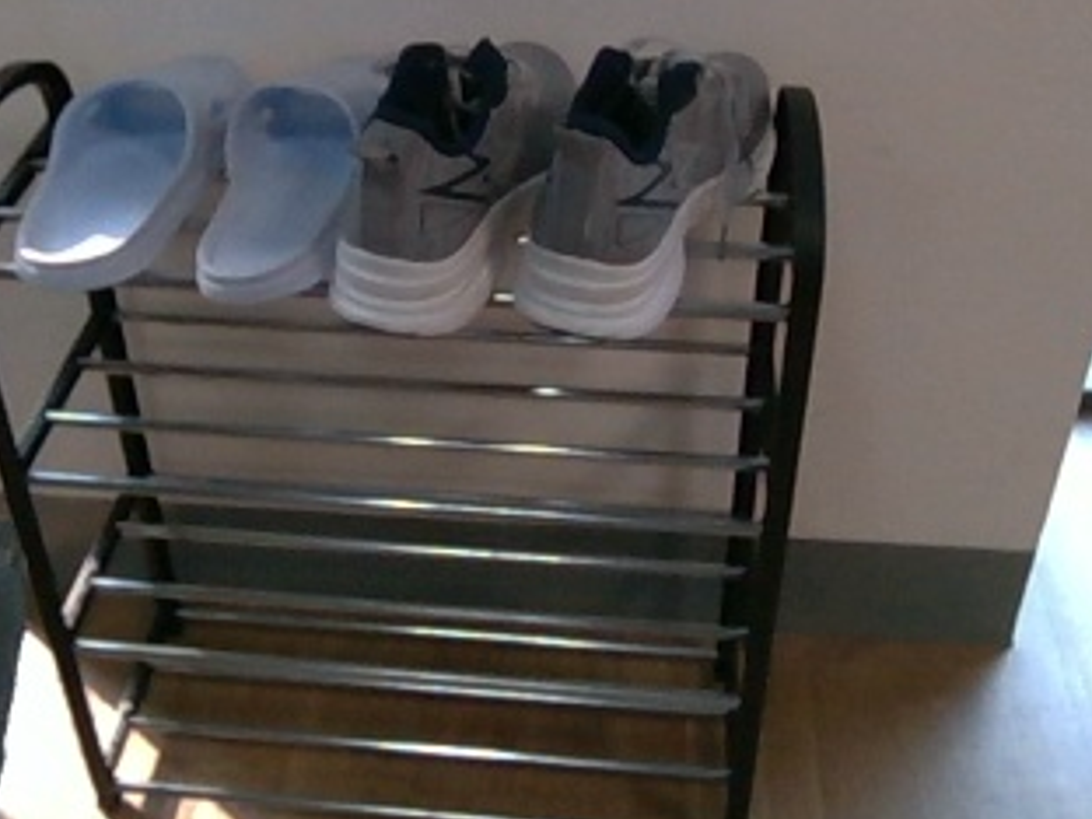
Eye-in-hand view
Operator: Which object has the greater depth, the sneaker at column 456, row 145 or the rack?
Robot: the rack
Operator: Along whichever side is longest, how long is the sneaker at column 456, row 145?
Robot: roughly 16.0 centimeters
